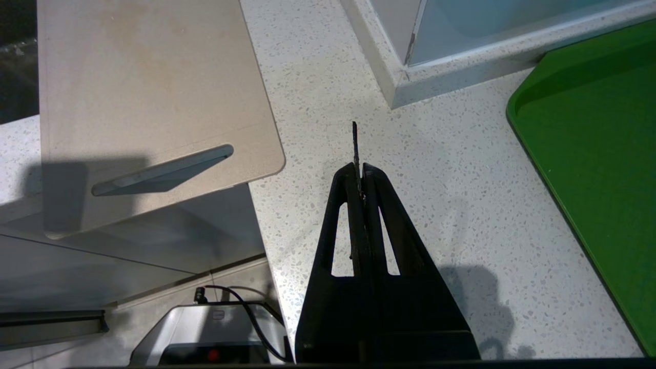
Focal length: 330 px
Between pixel (268, 43) and pixel (564, 319), the more distant from the lens is pixel (268, 43).
The estimated depth of the board at (149, 87) from the camera is 35.0 centimetres.
The estimated distance from the board at (149, 87) to pixel (504, 270) is 39.0 centimetres.
Measured point to point, pixel (278, 195) and pixel (34, 172) are 24.6 centimetres apart.
